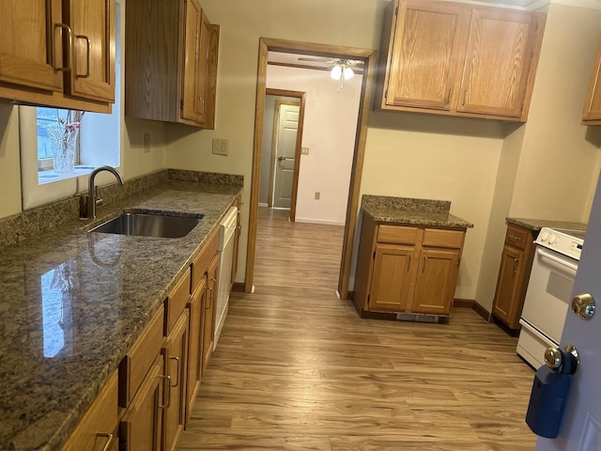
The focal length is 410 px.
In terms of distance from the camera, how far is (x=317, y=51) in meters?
3.16

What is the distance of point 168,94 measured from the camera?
2.37 meters

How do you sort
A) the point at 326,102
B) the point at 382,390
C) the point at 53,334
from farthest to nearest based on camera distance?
1. the point at 326,102
2. the point at 382,390
3. the point at 53,334

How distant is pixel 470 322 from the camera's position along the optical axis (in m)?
3.31

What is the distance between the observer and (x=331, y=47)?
3156mm

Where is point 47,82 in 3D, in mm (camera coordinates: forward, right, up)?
(1021, -629, 356)

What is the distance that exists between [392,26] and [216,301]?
2.19 meters

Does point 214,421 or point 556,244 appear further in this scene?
point 556,244

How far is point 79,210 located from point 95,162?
0.61 metres

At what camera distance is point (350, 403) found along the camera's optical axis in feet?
7.00

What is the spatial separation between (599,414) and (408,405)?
1.46 metres

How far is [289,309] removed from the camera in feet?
10.6

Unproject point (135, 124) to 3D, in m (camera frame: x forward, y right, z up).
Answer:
(2.64, -1.06, 0.65)

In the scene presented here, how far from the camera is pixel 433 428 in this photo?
200cm

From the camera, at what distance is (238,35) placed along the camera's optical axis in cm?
313

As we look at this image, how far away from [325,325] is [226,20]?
240cm

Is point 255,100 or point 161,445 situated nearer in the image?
point 161,445

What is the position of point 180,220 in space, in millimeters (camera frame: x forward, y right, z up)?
(2166, -631, 27)

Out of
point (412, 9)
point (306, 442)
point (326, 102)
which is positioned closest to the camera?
point (306, 442)

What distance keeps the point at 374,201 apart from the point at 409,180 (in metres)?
0.34

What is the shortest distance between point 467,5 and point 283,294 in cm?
258

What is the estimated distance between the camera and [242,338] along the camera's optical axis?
2.70 metres

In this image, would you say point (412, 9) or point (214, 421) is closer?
point (214, 421)
